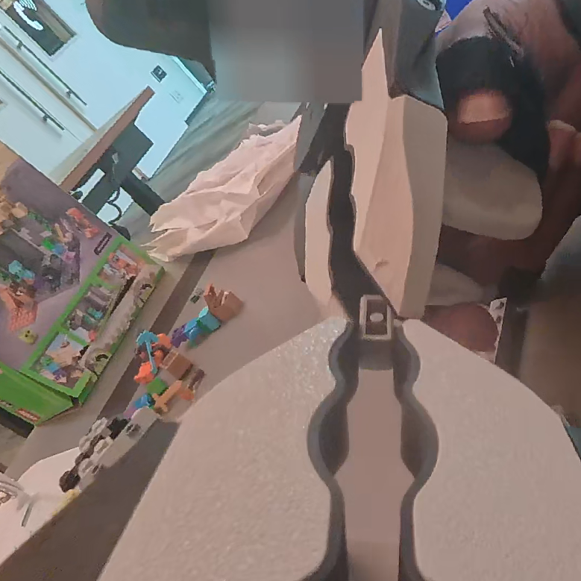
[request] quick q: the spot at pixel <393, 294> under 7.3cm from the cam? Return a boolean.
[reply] False
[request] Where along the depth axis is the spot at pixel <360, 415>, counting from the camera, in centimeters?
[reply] 28.3cm
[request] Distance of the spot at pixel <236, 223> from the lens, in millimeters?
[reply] 551mm
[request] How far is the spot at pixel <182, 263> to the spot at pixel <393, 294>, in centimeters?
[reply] 55.7cm
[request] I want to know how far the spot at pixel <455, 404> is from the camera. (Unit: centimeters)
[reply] 9.5cm
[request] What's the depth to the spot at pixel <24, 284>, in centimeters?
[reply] 59.9cm
